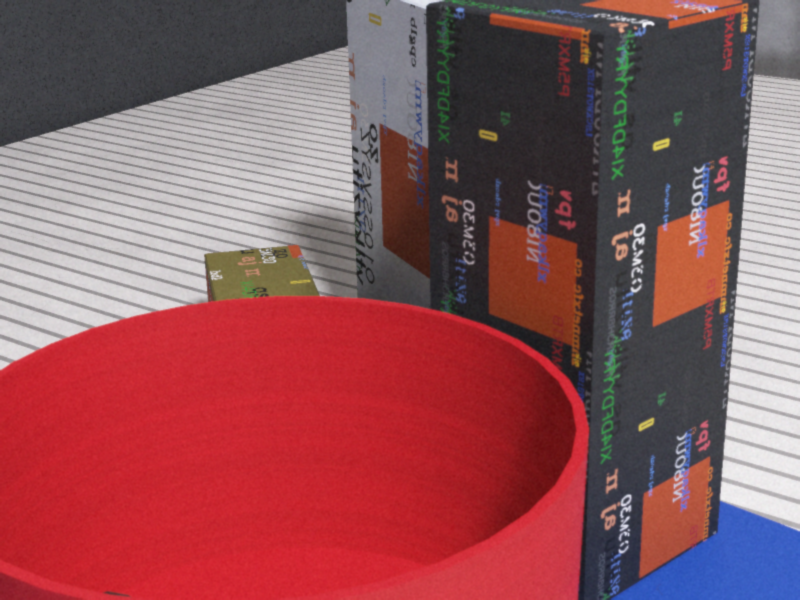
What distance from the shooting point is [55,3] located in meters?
0.98

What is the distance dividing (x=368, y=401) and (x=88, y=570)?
10.4cm

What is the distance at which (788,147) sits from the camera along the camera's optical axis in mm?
915

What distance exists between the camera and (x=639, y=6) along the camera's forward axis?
38.7 centimetres

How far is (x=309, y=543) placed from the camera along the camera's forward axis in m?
0.46

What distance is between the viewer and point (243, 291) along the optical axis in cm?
58.3

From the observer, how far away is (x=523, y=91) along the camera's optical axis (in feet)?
1.25

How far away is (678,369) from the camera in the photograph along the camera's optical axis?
421 mm

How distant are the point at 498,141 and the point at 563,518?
0.414 feet

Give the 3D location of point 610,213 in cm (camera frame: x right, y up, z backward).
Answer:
(5.9, 2.4, -37.5)

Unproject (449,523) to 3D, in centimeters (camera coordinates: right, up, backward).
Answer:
(1.6, -7.3, -43.3)

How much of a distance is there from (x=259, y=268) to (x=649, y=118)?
27.2cm

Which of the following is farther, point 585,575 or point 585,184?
point 585,575

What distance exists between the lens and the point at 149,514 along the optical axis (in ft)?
1.43

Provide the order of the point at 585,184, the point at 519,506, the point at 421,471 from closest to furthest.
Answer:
the point at 585,184, the point at 519,506, the point at 421,471

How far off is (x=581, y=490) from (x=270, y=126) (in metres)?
0.71

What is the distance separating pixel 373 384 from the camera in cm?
43.0

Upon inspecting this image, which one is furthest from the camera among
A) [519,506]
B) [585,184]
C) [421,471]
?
[421,471]

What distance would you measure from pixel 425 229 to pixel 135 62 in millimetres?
589

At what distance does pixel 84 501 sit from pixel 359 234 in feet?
0.74

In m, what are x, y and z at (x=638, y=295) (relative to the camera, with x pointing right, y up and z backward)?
(0.071, 0.001, -0.395)
